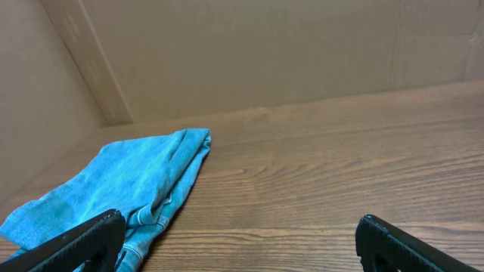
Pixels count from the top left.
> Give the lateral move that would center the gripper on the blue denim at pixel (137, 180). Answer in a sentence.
It comes to 16.2 cm to the left.
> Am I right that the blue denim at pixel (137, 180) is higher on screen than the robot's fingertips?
Yes.
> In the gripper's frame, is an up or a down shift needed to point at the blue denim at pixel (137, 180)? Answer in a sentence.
The gripper should go down.
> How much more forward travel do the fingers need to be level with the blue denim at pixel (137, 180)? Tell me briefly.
Still 23.8 cm.
